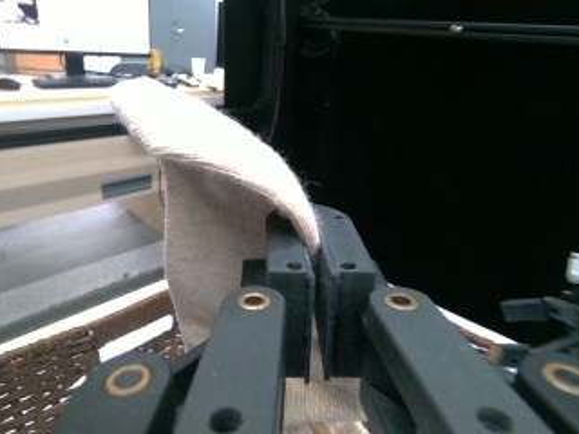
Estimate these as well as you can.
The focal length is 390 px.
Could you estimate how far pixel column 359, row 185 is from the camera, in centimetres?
157.9
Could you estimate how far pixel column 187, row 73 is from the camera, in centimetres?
205.4
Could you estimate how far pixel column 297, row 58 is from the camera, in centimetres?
155.9
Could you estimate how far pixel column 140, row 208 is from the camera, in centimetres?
204.6
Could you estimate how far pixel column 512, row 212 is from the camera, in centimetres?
118.1
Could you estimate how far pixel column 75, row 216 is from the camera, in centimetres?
203.5
